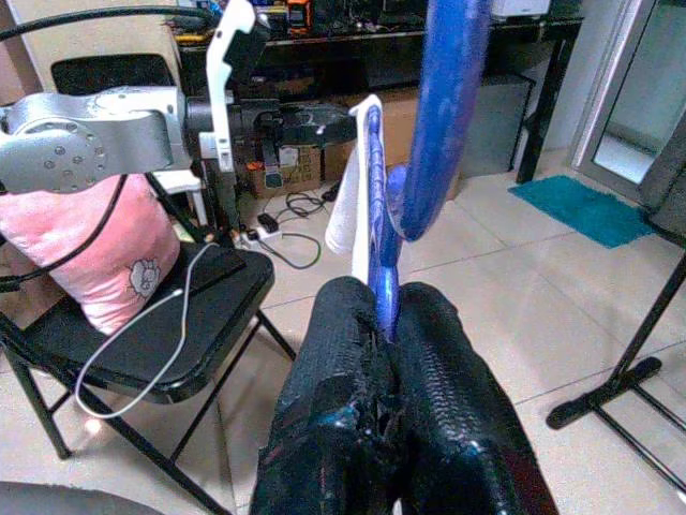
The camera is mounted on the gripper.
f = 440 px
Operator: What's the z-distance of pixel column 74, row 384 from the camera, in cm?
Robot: approx. 76.6 cm
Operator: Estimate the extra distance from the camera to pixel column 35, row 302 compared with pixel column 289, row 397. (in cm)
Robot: approx. 86.7 cm
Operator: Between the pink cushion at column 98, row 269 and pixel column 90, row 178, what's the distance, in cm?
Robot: approx. 51.3 cm
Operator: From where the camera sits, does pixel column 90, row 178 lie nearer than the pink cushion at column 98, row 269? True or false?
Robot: true
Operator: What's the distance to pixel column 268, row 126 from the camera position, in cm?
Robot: approx. 33.3 cm
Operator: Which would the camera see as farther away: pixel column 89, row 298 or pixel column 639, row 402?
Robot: pixel column 639, row 402
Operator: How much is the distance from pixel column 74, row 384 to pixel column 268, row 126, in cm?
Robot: approx. 68.8 cm
